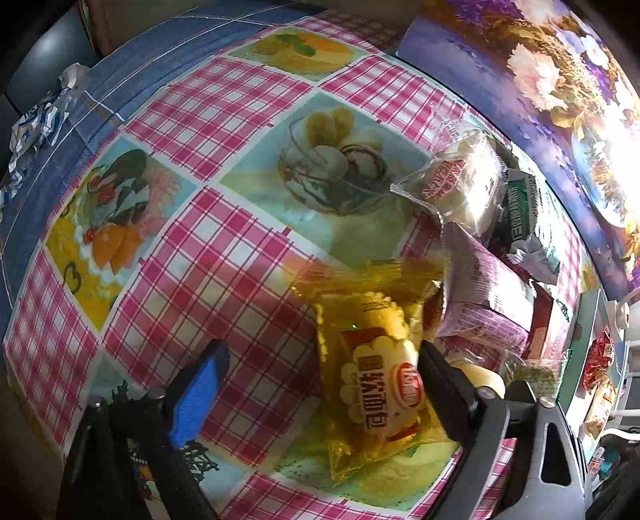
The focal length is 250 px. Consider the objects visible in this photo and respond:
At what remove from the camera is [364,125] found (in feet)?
0.53

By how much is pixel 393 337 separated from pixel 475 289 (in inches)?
2.05

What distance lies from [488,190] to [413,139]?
0.263 ft

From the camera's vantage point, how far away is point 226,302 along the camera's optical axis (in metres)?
0.12

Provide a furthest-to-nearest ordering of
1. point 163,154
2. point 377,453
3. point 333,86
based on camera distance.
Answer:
point 333,86 > point 163,154 > point 377,453

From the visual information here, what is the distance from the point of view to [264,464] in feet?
0.36

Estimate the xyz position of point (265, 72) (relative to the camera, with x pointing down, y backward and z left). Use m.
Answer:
(-0.185, -0.165, 0.049)

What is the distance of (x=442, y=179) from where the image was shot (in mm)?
112

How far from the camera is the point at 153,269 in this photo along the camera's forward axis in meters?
0.12

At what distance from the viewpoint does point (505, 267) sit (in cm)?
11.2

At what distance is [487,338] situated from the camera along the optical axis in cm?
10.9

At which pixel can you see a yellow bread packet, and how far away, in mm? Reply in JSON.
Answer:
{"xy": [376, 384], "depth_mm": 86}

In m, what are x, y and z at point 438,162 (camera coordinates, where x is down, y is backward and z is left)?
(-0.062, -0.114, -0.066)

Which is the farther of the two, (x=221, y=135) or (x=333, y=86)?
(x=333, y=86)

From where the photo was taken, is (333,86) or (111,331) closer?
(111,331)

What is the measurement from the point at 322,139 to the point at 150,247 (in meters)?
0.14

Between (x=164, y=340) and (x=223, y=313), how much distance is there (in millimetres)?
41

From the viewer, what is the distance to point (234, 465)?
106 mm

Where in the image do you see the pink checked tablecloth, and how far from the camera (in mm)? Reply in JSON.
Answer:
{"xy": [224, 104], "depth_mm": 151}
